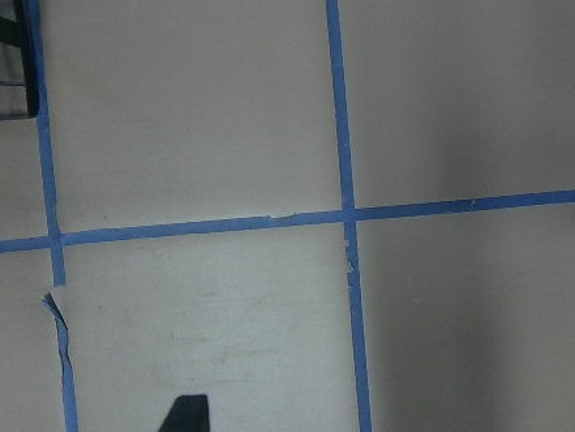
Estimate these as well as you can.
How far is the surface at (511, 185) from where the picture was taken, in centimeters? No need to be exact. 47 cm
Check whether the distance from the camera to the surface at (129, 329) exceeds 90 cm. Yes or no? no
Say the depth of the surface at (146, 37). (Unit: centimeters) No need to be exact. 49 cm
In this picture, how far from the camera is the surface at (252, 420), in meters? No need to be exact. 0.51 m
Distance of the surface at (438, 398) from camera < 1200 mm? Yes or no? yes
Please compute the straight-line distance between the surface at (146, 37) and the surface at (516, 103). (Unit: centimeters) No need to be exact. 30 cm
